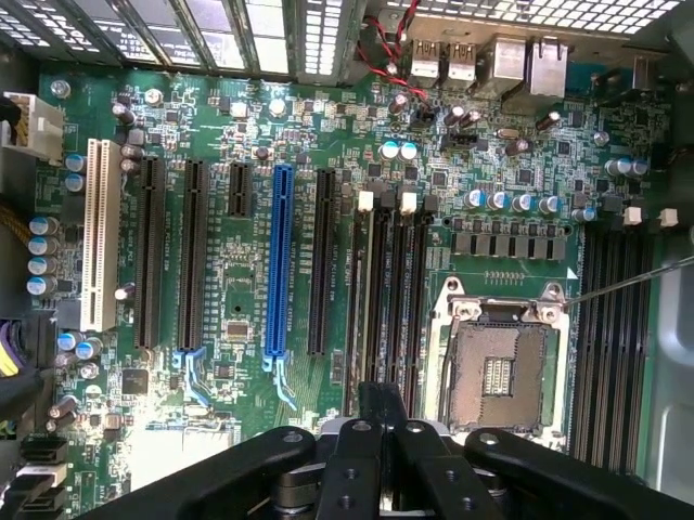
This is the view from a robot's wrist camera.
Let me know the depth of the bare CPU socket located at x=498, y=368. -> 22.2 centimetres.
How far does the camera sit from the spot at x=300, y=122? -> 21.0 centimetres.
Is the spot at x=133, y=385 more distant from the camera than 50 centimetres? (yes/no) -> No.
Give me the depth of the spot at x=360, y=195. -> 19.7 centimetres.
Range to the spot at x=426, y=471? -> 8.6 centimetres.
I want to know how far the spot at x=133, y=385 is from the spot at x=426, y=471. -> 16.9 centimetres.
